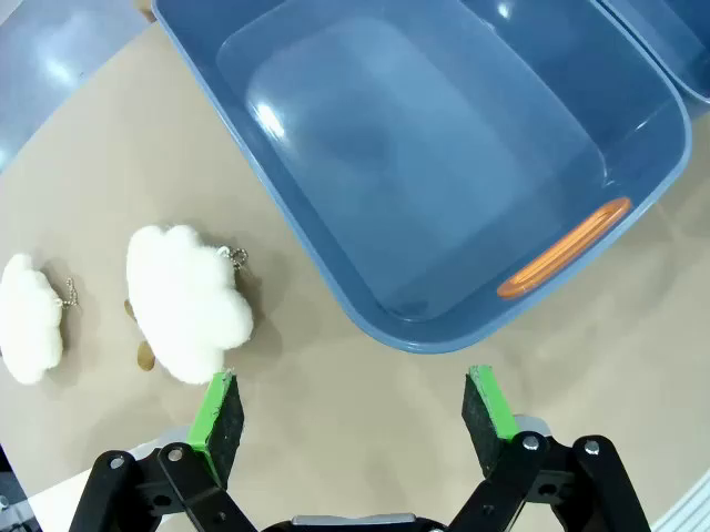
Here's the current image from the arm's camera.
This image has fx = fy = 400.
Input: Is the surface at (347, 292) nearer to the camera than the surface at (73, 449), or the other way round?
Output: The surface at (347, 292)
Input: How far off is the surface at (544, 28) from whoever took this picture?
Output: 20.3 cm
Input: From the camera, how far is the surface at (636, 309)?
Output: 22.4 cm
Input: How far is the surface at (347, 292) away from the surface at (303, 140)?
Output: 14.0 cm
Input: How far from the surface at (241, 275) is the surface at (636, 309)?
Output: 26.6 cm
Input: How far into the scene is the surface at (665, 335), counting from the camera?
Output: 21.9 cm
